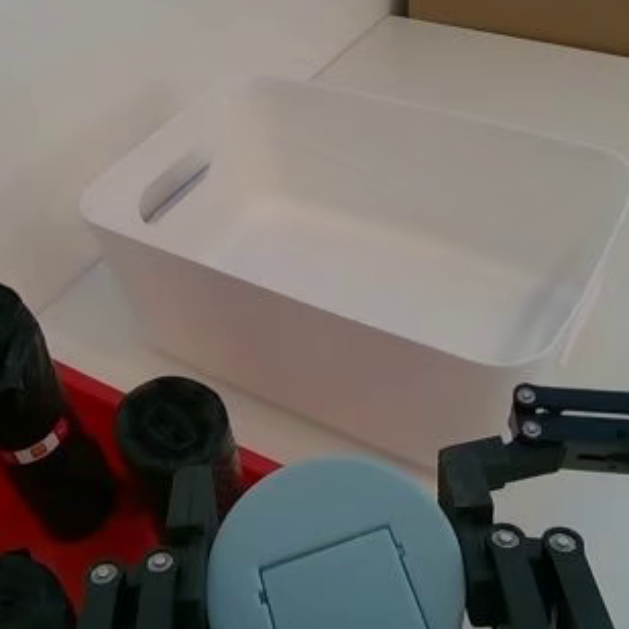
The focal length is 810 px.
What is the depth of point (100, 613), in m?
0.145
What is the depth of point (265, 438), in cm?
48.4
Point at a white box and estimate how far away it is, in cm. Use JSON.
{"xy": [369, 259], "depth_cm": 59.7}
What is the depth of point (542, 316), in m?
0.536
